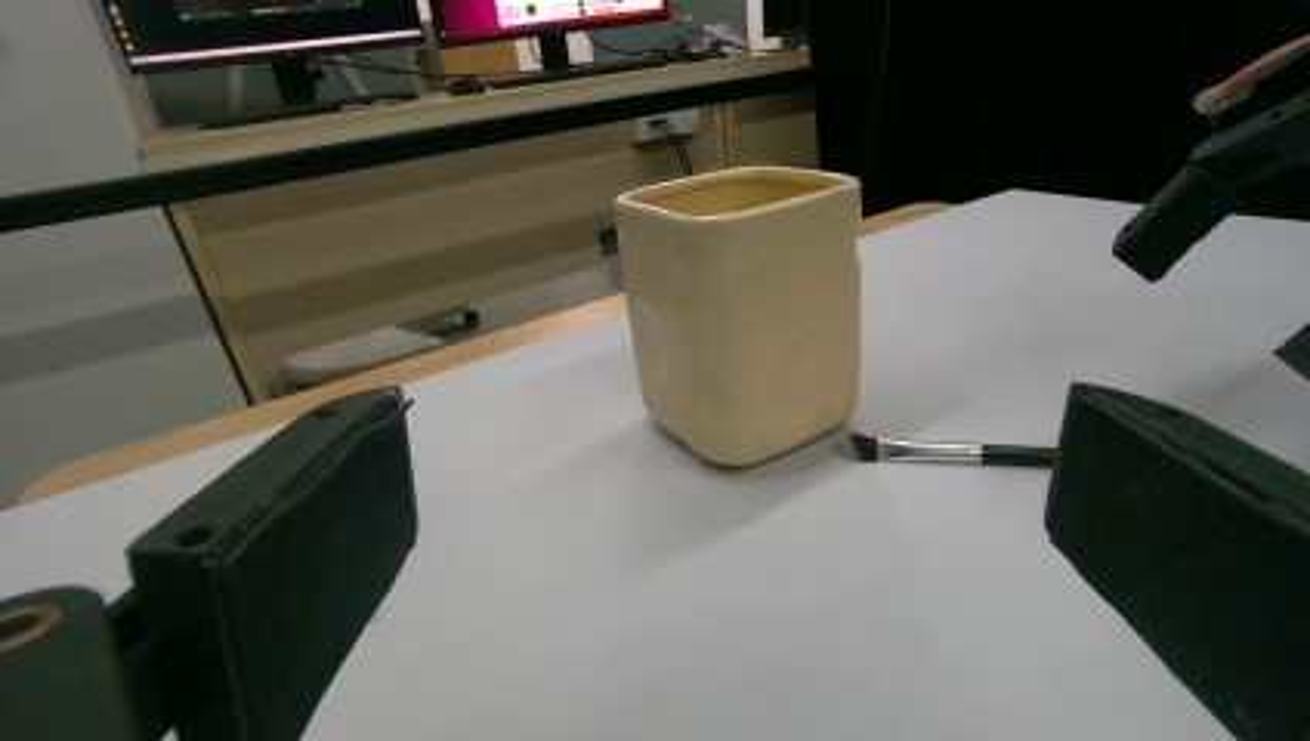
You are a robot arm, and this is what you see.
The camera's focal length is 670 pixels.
Judging by the image, how wide do you think the squat cream-yellow square cup is? 96 millimeters
I'd like to know which is nearer the camera: the squat cream-yellow square cup or the brush. the squat cream-yellow square cup
